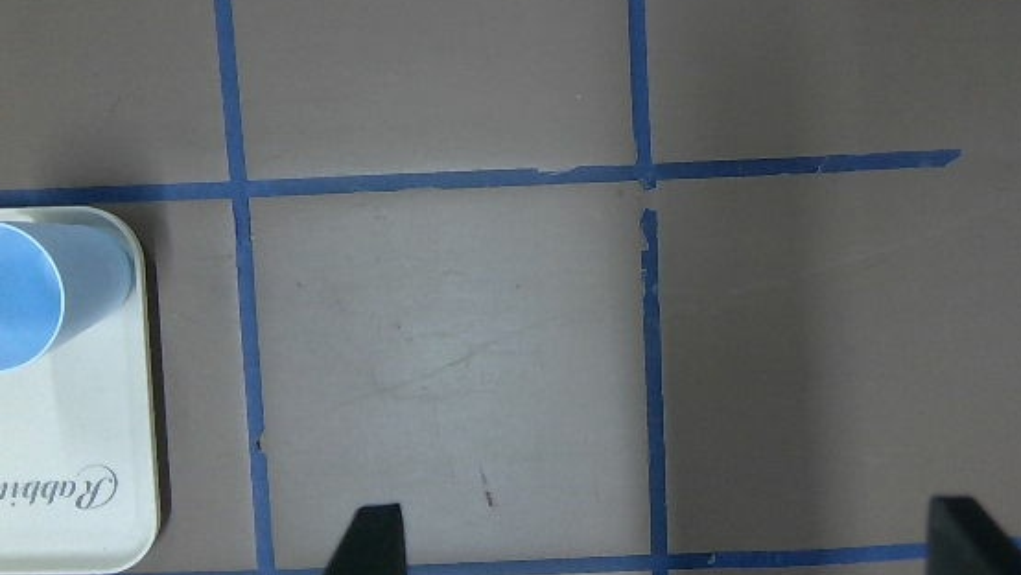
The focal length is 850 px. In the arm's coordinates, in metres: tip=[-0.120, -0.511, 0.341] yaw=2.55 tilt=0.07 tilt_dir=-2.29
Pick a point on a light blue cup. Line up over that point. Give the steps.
Light blue cup: at (63, 271)
Spot straight below the gripper: (615, 284)
Gap right in the picture ≈ -0.278 m
Gap up in the picture ≈ 0.021 m
Picture right, in the arm's axes = (cos(yaw), sin(yaw)) = (cos(2.55), sin(2.55)) = (-0.830, 0.558)
Picture up, in the arm's axes = (-sin(yaw), cos(yaw)) = (-0.558, -0.830)
Move = gap right * picture right + gap up * picture up = -0.278 * (-0.830, 0.558) + 0.021 * (-0.558, -0.830) = (0.219, -0.173) m
Goal = tip + move = (-0.120, -0.511) + (0.219, -0.173) = (0.099, -0.684) m
Distance to move = sqrt(0.219^2 + (-0.173)^2) = 0.279 m
Already lined up (within 0.02 m)? 0.279 >= 0.02, so no
